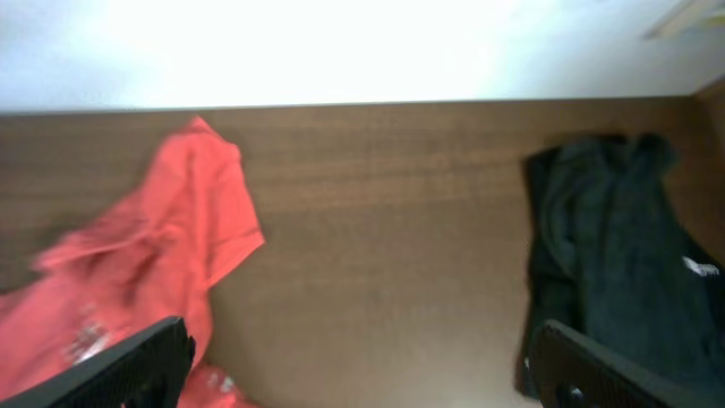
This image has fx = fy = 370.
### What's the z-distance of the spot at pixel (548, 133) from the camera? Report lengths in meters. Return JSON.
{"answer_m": 0.544}

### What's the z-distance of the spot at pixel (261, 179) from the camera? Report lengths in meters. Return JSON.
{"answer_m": 0.466}

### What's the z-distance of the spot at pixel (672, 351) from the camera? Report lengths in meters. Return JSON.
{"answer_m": 0.442}

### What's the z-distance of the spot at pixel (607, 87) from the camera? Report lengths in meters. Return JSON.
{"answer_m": 0.549}

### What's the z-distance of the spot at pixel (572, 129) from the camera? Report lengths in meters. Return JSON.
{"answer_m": 0.552}

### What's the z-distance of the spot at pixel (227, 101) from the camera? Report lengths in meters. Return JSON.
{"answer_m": 0.479}

